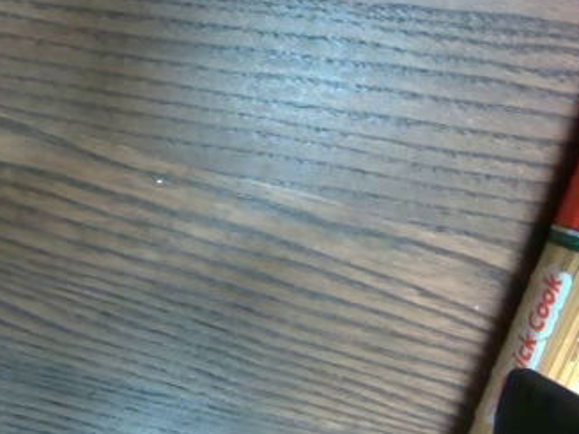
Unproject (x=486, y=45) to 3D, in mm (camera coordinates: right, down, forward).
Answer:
(57, -52, 183)

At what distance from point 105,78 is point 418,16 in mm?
94

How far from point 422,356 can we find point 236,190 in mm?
82

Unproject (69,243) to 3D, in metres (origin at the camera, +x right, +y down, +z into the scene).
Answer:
(-0.067, 0.008, 0.166)

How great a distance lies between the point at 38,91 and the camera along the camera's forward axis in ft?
0.51

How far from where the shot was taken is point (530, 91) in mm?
188

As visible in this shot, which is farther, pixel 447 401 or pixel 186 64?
pixel 447 401

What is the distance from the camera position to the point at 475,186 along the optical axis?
190 millimetres

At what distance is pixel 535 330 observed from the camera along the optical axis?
19.2cm

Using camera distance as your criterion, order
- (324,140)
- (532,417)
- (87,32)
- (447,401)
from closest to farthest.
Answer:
(532,417)
(87,32)
(324,140)
(447,401)

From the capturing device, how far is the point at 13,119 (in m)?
0.16

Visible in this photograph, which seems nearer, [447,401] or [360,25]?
[360,25]

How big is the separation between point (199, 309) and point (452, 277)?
8.1 cm

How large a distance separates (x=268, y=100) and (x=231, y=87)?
0.038 ft

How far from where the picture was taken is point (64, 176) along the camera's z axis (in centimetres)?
16.3

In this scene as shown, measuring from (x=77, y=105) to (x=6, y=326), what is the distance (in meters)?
0.07

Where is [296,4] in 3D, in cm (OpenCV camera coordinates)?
(0.2, -6.2, 16.9)

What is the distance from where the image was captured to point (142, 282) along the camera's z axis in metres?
0.17

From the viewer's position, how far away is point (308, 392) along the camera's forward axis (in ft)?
0.63

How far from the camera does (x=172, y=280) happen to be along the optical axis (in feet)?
0.57

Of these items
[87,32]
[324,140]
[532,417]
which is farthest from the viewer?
[324,140]

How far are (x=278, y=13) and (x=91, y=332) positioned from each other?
4.41 inches

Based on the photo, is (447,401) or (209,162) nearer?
(209,162)
